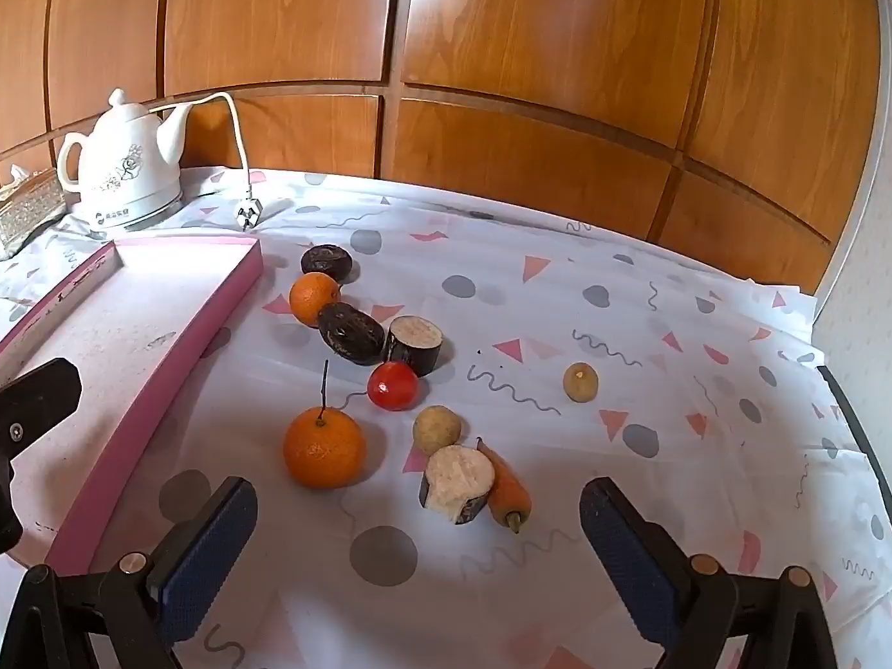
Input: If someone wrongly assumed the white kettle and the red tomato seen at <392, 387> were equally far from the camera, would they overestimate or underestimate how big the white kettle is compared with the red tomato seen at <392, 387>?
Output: underestimate
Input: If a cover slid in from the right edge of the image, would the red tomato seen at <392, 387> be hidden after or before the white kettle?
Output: before
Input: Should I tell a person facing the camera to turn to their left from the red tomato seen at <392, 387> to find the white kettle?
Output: no
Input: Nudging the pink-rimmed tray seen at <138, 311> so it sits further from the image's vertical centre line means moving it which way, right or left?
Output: left
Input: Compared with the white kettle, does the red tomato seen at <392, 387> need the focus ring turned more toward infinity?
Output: no
